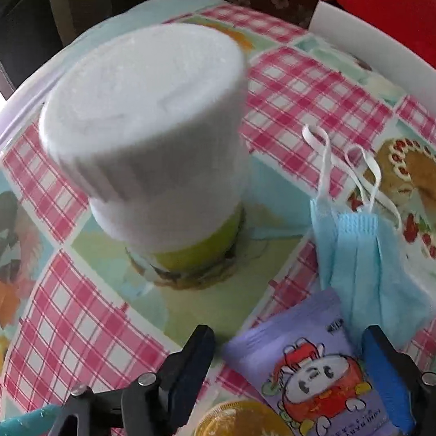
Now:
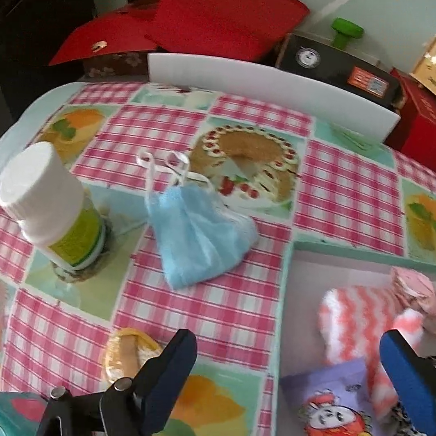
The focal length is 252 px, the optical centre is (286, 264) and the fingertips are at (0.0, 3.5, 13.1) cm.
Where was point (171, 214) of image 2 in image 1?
[357, 253]
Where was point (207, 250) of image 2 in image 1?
[388, 322]
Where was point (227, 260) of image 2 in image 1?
[401, 339]
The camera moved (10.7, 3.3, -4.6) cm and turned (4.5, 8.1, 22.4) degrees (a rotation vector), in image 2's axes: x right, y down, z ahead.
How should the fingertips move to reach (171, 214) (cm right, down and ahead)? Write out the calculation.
Match in image 1: (357, 253)
Lens distortion: too large to triangulate
Estimated depth ≈ 17.8 cm
Right of the camera ≈ -8.9 cm
Down from the camera ≈ -3.8 cm
Offset = (right, down, depth) - fingertips = (-8.9, -3.8, 17.8) - (0.0, 3.5, 13.1) = (-8.9, -7.3, 4.7) cm
Is that point where the fingertips would close? no
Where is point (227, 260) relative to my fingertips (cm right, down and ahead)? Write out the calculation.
Match in image 1: (401, 339)
Lens distortion: too large to triangulate
Estimated depth ≈ 18.4 cm
Right of the camera = (x - centre x) × depth / focal length = (227 - 286) × 18.4 / 252 = -4.3 cm
Down from the camera = (y - centre y) × depth / focal length = (260 - 264) × 18.4 / 252 = -0.3 cm
Offset = (right, down, depth) - fingertips = (-4.3, -0.3, 18.4) - (0.0, 3.5, 13.1) = (-4.3, -3.8, 5.3) cm
Is that point where the fingertips would close? no
